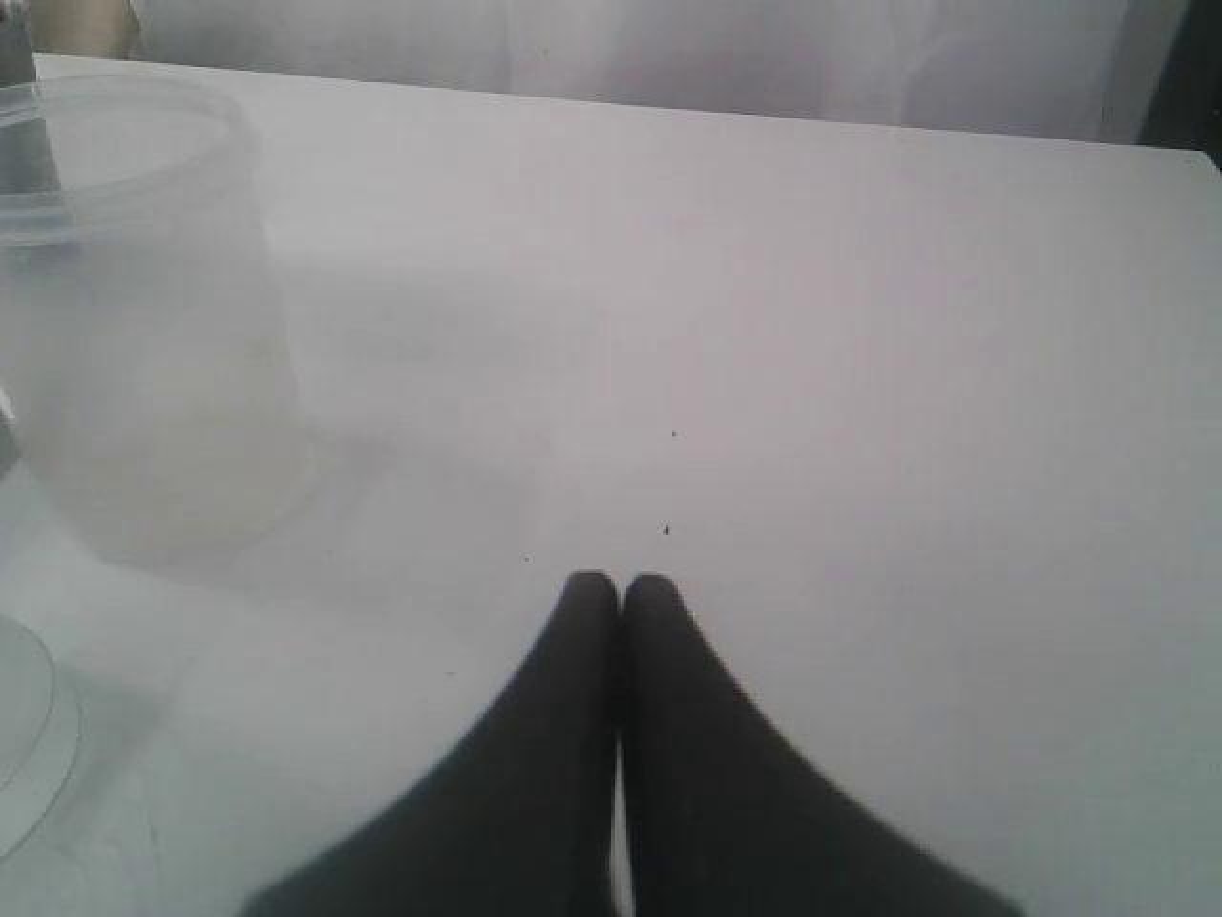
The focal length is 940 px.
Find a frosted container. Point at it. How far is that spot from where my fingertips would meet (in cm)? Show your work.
Where the fingertips would meet: pixel (620, 682), depth ≈ 12.0 cm
Frosted container: pixel (142, 325), depth ≈ 26.2 cm
Forward = object depth − fingertip depth = 26.2 − 12.0 = 14.2 cm
Right of the fingertips ≈ -13.1 cm
Down from the fingertips ≈ -5.9 cm
Total distance = √(forward² + right² + down²) = √(14.2² + (-13.1)² + (-5.9)²) = 20.2 cm
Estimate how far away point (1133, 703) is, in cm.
29.0
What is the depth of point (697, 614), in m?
0.315
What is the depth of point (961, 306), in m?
0.486
